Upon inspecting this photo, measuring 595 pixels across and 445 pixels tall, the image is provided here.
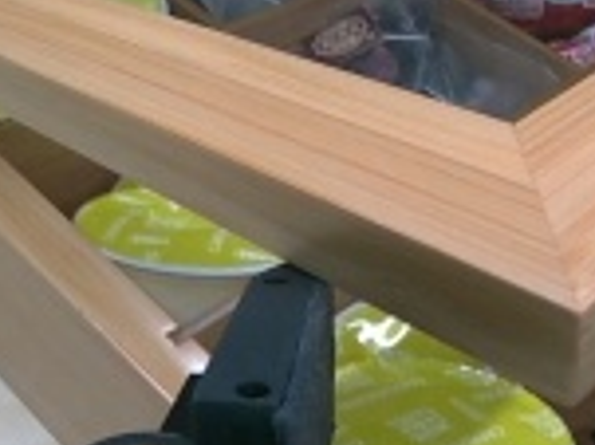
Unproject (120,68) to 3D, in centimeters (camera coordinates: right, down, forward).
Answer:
(-2.1, -1.9, 11.0)

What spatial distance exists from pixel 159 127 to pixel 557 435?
0.336ft

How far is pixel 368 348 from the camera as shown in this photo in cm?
18.6

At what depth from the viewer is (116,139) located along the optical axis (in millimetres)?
108

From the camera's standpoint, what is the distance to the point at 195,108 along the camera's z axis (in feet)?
0.324

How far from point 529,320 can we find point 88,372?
0.122 metres

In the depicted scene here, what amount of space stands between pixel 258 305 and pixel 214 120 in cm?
2.1

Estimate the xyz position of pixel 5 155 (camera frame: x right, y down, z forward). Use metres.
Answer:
(-0.063, -0.014, 0.199)

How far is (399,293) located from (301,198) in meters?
0.013

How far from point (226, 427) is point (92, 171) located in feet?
0.508

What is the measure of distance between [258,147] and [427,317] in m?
0.025

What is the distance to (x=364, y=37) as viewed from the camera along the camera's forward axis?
9.25 inches

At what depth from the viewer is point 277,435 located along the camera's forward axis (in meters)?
0.072

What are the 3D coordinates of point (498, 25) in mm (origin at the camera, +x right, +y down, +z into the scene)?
(58, -56, 244)

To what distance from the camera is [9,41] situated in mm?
134

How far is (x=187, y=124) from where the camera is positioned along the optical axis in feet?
0.316

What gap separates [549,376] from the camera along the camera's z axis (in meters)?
0.074

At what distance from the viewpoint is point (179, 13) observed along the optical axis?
0.777ft
